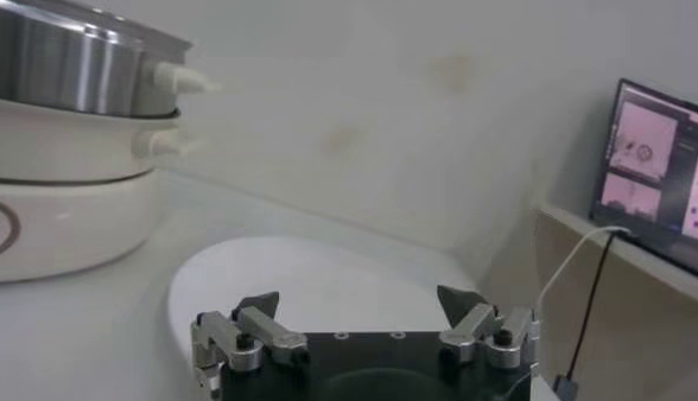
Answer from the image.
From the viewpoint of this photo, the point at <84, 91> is 11 inches away.
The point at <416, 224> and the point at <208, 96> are 17 inches apart.
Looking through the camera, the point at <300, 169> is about 28 inches away.
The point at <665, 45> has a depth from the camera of 28 inches.
